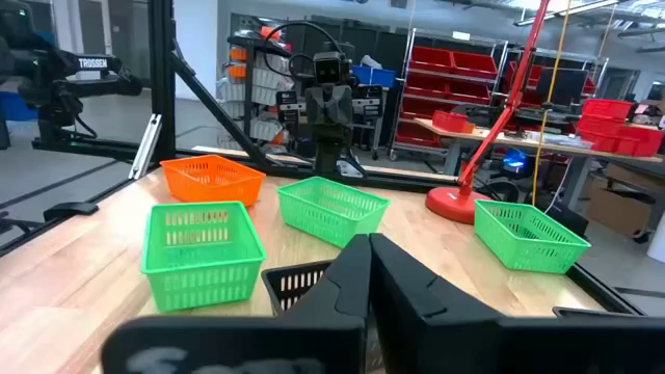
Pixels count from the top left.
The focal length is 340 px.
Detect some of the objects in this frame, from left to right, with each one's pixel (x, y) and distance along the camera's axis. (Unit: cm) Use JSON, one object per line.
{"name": "green plastic basket", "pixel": [194, 255], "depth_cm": 41.2}
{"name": "orange plastic basket", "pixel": [208, 178], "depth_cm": 62.3}
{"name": "black plastic basket", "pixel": [285, 286], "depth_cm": 32.0}
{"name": "green plastic basket", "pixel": [334, 212], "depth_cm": 46.2}
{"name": "red plastic bin", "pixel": [411, 133], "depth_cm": 356.8}
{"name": "red plastic bin", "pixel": [421, 84], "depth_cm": 348.7}
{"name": "red plastic bin", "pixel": [440, 60], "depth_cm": 341.8}
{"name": "red plastic bin", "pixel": [444, 121], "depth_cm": 224.7}
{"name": "red metal stand", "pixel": [456, 204], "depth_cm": 63.7}
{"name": "red plastic bin", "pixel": [462, 91], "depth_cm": 348.2}
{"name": "red plastic bin", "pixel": [470, 64], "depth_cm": 342.1}
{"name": "green plastic basket", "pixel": [522, 236], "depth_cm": 57.3}
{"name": "black computer monitor", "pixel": [569, 83], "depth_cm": 283.4}
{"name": "red plastic bin", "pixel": [597, 124], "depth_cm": 219.0}
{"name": "red plastic bin", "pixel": [617, 109], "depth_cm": 216.2}
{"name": "cardboard box", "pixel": [626, 216], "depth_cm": 271.0}
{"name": "red plastic bin", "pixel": [649, 139], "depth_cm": 216.6}

